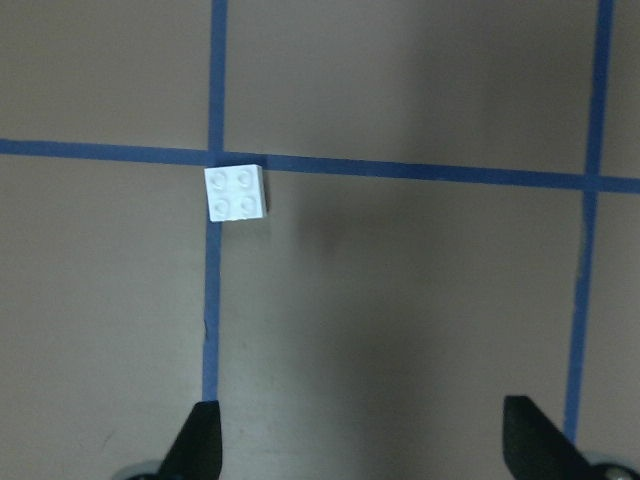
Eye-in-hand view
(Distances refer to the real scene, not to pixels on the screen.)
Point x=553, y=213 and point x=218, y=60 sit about 0.236 metres from each other.
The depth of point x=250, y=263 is 0.305 metres.
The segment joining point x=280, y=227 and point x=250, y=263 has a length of 0.031 metres.
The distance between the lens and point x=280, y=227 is 0.303 metres.
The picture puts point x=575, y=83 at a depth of 0.289 metres.
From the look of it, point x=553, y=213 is 0.301 metres from the camera.
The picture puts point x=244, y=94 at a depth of 0.295 metres.
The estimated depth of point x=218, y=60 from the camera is 0.290 metres.
